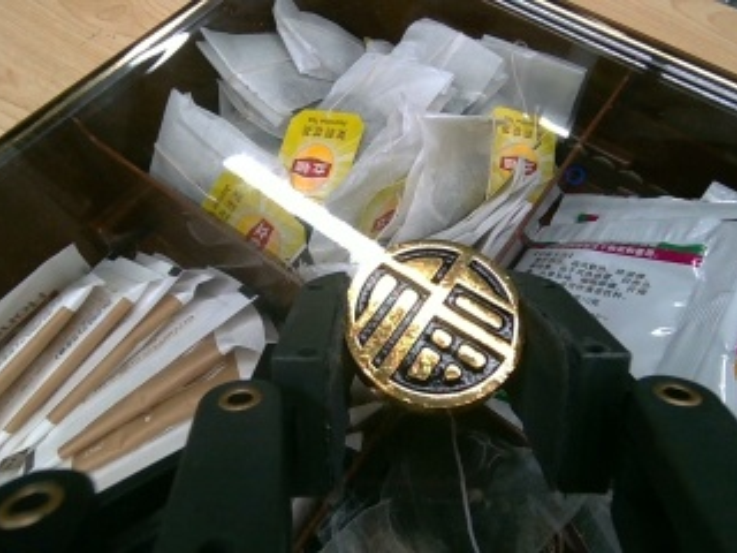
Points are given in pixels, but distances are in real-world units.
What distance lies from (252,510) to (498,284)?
57mm

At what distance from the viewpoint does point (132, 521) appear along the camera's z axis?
0.062 metres

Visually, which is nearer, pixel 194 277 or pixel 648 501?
pixel 648 501

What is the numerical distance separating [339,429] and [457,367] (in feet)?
0.072

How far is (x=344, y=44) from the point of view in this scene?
7.36 inches

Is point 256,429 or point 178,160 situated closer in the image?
point 256,429

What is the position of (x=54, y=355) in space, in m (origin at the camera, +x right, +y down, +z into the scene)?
(-0.085, 0.022, 0.138)

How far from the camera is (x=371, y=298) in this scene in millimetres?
90

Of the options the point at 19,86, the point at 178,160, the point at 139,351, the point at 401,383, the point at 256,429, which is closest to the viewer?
the point at 256,429

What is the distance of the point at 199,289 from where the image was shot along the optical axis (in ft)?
0.483

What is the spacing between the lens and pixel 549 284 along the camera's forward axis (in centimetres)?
9.3

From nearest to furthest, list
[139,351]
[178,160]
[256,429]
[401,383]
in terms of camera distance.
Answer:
[256,429] < [401,383] < [139,351] < [178,160]

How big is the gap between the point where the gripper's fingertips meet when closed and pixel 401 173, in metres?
0.048

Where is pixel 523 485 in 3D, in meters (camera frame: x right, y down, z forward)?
(0.032, 0.043, 0.101)

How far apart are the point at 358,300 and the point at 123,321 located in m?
0.086

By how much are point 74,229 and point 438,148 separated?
117mm

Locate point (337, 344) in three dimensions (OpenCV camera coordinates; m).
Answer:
(-0.005, 0.011, 0.080)

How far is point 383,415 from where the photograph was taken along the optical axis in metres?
0.107

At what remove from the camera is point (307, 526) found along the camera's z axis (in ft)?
0.332

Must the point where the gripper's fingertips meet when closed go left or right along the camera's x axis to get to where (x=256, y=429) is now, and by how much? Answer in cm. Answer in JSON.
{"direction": "left", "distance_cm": 2.6}

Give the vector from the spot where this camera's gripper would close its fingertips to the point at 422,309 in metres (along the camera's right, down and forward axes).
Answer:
(-0.003, -0.001, -0.024)

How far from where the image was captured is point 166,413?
0.403 feet

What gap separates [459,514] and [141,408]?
8.0 cm

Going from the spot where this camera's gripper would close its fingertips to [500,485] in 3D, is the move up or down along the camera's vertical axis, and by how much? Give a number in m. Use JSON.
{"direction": "down", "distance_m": 0.036}

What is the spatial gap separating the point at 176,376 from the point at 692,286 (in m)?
0.137

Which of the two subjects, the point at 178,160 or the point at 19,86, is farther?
the point at 19,86

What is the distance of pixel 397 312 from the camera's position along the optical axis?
8.8cm
